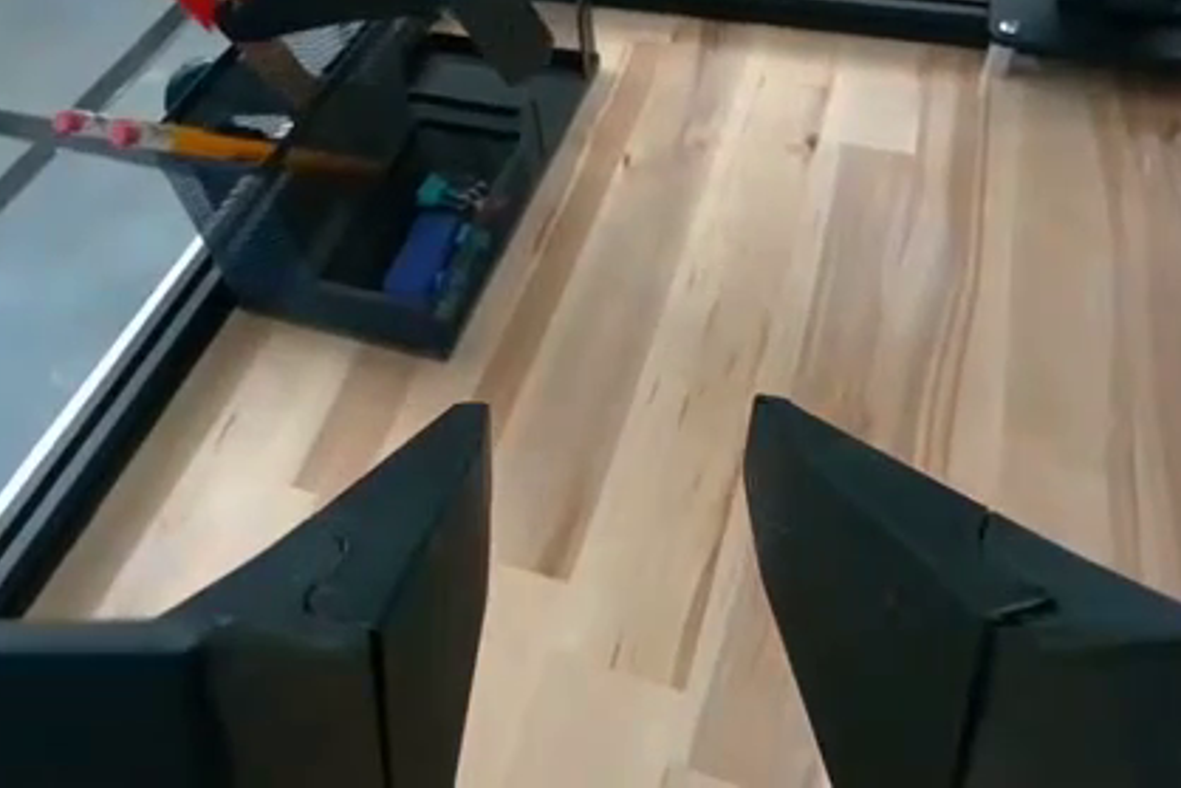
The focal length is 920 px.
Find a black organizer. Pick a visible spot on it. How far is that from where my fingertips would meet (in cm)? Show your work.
Where the fingertips would meet: pixel (633, 447), depth ≈ 11.0 cm
Black organizer: pixel (413, 108), depth ≈ 42.3 cm
Forward = object depth − fingertip depth = 42.3 − 11.0 = 31.3 cm
Right of the fingertips ≈ -7.2 cm
Down from the fingertips ≈ -10.1 cm
Straight-line distance = √(forward² + right² + down²) = √(31.3² + (-7.2)² + (-10.1)²) = 33.7 cm
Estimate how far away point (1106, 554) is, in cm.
30.0
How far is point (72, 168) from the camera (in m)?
1.824
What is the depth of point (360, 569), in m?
0.065
